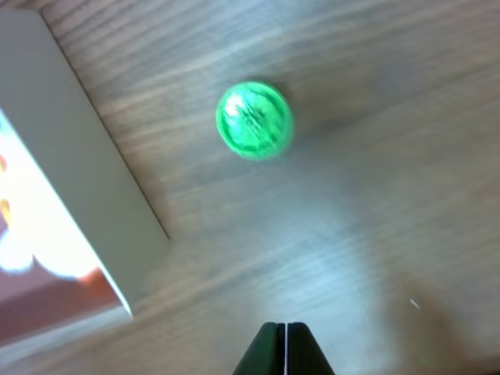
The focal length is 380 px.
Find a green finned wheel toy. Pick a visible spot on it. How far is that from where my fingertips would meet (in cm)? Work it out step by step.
Where the fingertips would meet: pixel (277, 344), depth ≈ 9.5 cm
Green finned wheel toy: pixel (254, 113), depth ≈ 25.5 cm
Ahead = object depth − fingertip depth = 25.5 − 9.5 = 16.0 cm
Right of the fingertips ≈ -1.6 cm
Down from the fingertips ≈ -9.6 cm
Straight-line distance = √(ahead² + right² + down²) = √(16.0² + (-1.6)² + (-9.6)²) = 18.7 cm
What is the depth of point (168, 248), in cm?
32.1
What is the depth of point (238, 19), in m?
0.253
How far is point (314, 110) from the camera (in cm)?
27.7
